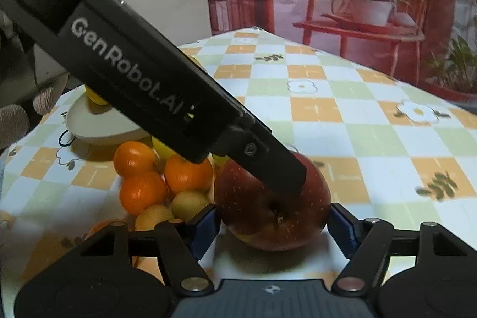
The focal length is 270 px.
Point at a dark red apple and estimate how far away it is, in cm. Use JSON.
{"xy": [273, 221], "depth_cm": 11.8}
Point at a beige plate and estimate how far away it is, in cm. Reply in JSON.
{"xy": [93, 124], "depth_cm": 27.8}
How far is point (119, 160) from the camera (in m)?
0.190
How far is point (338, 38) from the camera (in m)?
0.823
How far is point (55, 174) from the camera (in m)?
0.216
